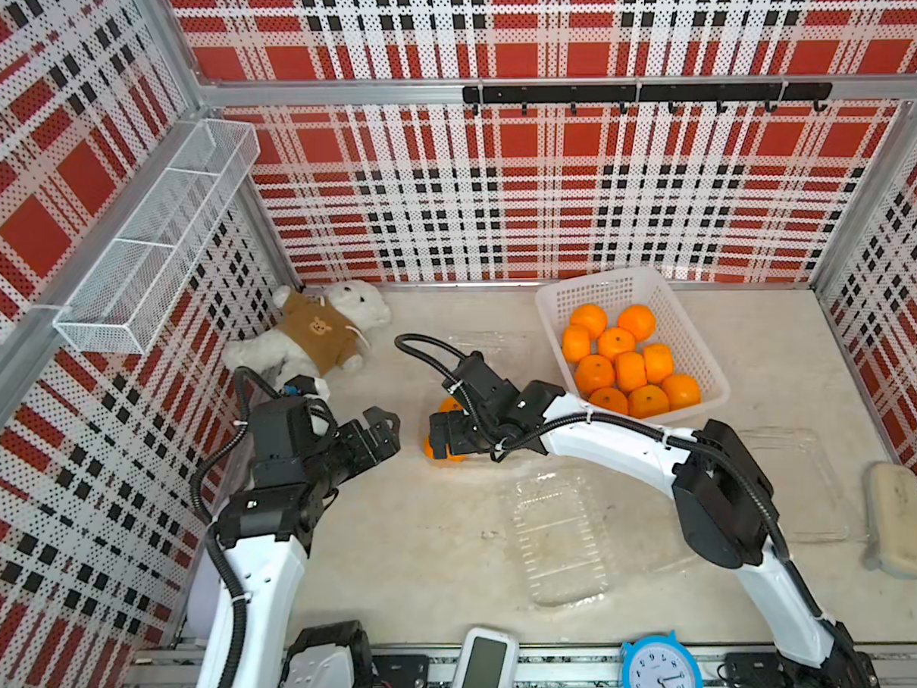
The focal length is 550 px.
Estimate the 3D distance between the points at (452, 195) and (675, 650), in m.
0.87
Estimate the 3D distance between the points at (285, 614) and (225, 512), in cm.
12.0
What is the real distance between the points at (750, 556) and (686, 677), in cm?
29.9
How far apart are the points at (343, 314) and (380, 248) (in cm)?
20.0
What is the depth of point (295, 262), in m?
1.23
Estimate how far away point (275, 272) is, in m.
1.19
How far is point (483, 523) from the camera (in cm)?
90.2
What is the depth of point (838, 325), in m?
1.21
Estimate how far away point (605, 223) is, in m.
1.18
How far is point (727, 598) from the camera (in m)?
0.83
